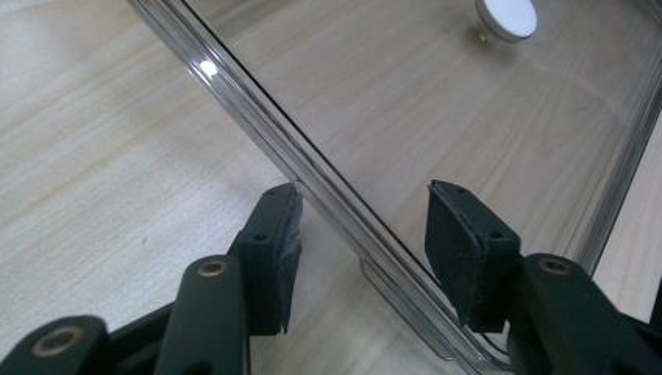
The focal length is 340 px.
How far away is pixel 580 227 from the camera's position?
0.153 meters

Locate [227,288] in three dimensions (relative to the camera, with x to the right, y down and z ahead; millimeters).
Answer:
(-18, 18, 60)

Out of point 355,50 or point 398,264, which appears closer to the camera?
point 398,264

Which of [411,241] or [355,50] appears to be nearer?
[411,241]

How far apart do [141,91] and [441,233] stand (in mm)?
117

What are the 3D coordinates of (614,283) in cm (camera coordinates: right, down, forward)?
(12.3, 4.2, 14.5)

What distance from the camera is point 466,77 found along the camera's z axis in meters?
0.173

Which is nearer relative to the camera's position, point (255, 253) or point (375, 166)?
point (255, 253)

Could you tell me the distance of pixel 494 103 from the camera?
17.0 cm

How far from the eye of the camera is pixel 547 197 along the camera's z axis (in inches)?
6.09

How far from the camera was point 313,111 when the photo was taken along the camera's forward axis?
14.2 cm

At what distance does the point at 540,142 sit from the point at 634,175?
57 mm

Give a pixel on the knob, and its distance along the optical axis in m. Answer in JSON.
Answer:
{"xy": [506, 16], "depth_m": 0.174}

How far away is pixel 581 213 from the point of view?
0.156 metres

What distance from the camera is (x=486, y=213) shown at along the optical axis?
79mm

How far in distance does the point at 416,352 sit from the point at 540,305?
67 mm

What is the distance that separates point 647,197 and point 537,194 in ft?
0.223

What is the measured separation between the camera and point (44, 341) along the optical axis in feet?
0.164
